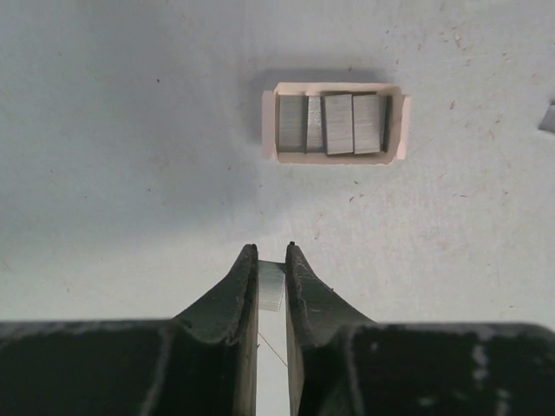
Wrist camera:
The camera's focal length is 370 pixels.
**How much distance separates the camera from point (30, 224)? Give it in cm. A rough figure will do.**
Around 18 centimetres.

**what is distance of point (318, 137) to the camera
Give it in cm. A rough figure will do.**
Around 18 centimetres.

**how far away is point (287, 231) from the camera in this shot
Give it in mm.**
Around 191 millimetres.

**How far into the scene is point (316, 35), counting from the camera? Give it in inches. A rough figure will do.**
Around 6 inches.

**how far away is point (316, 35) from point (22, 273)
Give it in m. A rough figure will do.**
Around 0.19 metres.

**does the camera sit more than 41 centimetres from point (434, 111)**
No.

